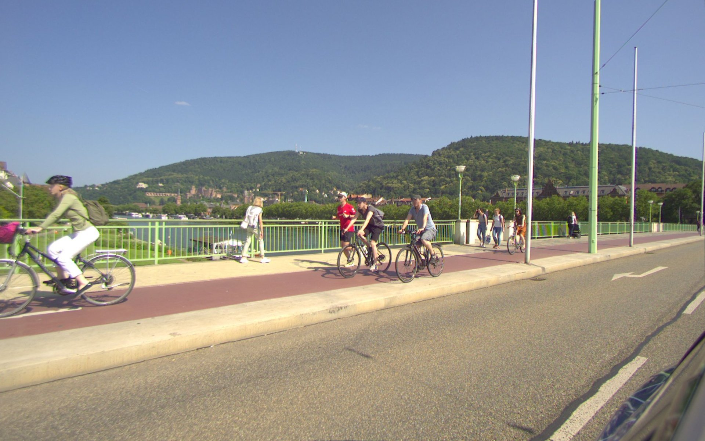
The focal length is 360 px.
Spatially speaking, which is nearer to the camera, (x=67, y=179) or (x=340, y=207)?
(x=67, y=179)

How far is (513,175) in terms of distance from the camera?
789 inches

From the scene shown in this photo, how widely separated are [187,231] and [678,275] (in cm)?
1322

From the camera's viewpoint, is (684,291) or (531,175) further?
(531,175)

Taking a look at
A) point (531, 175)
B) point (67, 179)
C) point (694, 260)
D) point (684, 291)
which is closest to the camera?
point (67, 179)

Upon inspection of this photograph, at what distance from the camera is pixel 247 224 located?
372 inches

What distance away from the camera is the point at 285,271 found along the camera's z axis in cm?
819

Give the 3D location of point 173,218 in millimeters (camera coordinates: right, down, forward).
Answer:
(-4252, 54, 8904)

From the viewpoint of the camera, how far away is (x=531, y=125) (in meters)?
10.9

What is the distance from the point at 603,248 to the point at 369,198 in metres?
13.6

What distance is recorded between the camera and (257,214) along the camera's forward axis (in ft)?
30.8

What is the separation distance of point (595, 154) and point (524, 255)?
585 cm

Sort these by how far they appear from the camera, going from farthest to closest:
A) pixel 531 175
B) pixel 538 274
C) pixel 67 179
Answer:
pixel 531 175
pixel 538 274
pixel 67 179

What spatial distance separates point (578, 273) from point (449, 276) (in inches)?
190

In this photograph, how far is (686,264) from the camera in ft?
40.9

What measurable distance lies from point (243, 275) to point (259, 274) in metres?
0.34

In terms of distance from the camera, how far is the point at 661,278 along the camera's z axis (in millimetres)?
9407

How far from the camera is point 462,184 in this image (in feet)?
54.7

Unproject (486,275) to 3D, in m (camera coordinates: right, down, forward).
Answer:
(3.20, 1.32, 8.40)

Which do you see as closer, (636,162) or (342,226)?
(342,226)

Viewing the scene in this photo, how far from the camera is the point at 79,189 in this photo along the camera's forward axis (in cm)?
483

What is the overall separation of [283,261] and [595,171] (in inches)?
516

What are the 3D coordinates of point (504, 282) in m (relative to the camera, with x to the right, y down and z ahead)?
(3.76, 1.52, 8.73)
